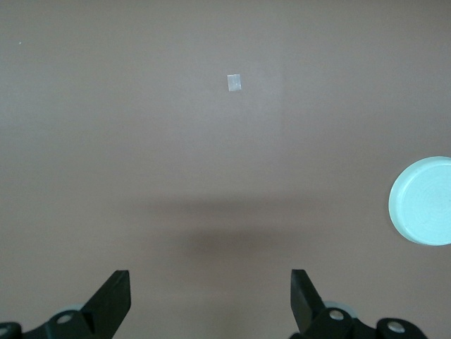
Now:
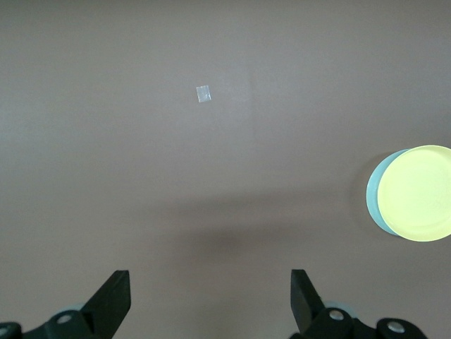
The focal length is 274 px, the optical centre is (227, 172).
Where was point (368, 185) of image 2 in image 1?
[391, 191]
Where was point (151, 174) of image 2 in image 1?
[172, 160]
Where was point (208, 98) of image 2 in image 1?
[238, 87]
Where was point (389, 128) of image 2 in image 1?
[418, 134]
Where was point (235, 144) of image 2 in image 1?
[262, 137]
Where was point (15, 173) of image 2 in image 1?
[32, 147]
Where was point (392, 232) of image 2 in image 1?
[411, 240]
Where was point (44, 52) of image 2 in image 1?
[73, 25]
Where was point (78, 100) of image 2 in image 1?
[104, 77]
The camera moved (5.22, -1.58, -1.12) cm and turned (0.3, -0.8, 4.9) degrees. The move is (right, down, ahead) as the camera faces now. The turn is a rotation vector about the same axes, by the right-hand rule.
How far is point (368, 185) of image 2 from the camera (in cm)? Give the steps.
Match in image 1: (391, 191)
Lens distortion: small
Without the rotation = (391, 191) rotated by (-0.3, 0.8, -4.9) degrees = (397, 178)
Disparity in x = 397 - 368 = 29 px
Pixels from centre = 397 - 227 = 170 px
Depth = (focal length * move right - pixels from centre * move ahead) / disparity = (274 * 5.22 - 170 * (-1.12)) / 29 = (1430.28 - (-190.4)) / 29 = 1620.68 / 29 = 55.9 cm
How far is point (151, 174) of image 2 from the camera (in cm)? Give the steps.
Match in image 1: (172, 160)
Lens distortion: small
Without the rotation = (172, 160) rotated by (-0.3, 0.8, -4.9) degrees = (175, 166)
Disparity in x = 175 - 151 = 24 px
Pixels from centre = 175 - 227 = -52 px
Depth = (focal length * move right - pixels from centre * move ahead) / disparity = (274 * 5.22 - (-52) * (-1.12)) / 24 = (1430.28 - 58.24) / 24 = 1372.04 / 24 = 57.2 cm
